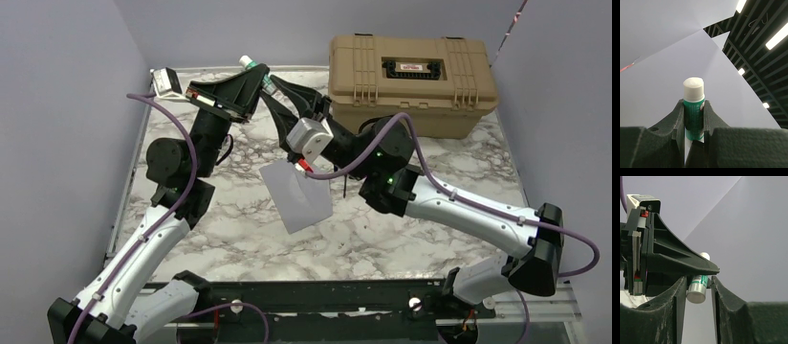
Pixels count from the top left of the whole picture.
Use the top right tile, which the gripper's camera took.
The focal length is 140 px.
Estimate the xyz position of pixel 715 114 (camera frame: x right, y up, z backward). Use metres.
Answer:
(0.009, -0.023, -0.102)

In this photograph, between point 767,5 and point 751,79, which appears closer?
point 767,5

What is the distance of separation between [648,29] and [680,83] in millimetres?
354

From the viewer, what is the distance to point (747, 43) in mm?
2564

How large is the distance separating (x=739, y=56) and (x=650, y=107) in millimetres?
2376

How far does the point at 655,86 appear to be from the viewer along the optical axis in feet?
2.819

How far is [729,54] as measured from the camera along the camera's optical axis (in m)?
3.225

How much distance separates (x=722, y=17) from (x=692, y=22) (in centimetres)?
27.2

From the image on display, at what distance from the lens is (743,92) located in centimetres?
87.6

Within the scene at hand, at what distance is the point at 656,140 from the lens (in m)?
0.045

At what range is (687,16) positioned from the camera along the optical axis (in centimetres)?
81.1

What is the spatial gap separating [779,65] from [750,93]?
1.651 metres

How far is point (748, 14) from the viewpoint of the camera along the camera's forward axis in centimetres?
218.6

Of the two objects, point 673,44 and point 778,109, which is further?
point 778,109

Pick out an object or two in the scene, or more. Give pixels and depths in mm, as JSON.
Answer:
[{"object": "green glue stick", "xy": [693, 103], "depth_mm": 116}]

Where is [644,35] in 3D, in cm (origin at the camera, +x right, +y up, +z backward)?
(-32.7, 26.9, -74.9)

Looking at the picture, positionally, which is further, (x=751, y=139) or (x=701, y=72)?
(x=701, y=72)

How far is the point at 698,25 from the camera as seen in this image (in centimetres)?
93.9
